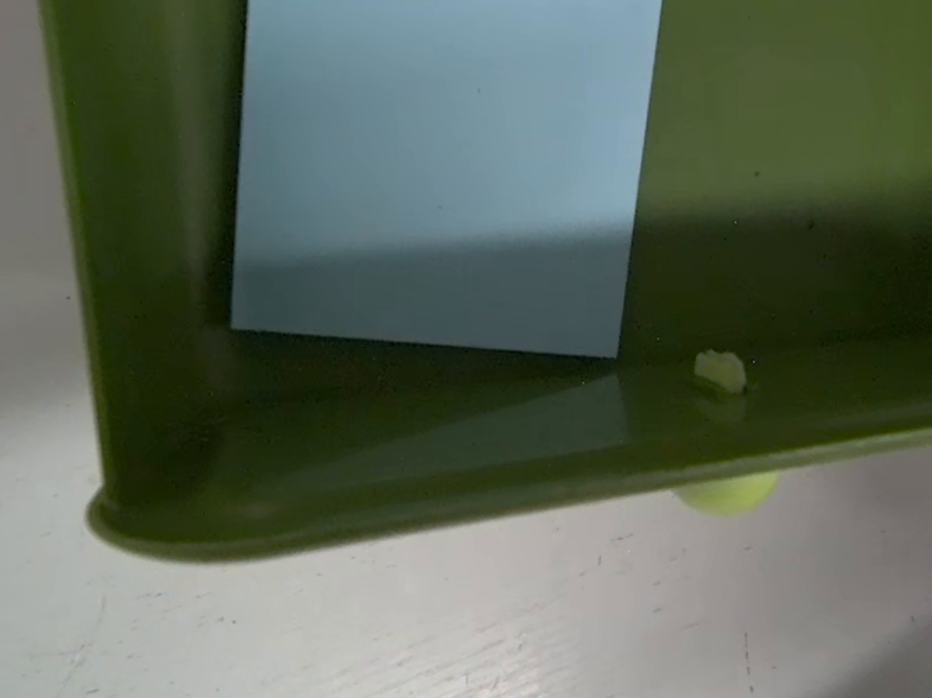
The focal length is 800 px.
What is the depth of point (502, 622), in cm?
23.0
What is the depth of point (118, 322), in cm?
10.8
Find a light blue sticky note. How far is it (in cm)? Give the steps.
Location: (448, 23)
Edges: (243, 86), (645, 115)
Span in the image = sqrt((645 - 243)^2 + (115 - 86)^2) = 403 px
True span: about 7.4 cm
Depth = focal length * true span / span in the image = 800 * 7.4 / 403 = 14.7 cm
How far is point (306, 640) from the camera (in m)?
0.213
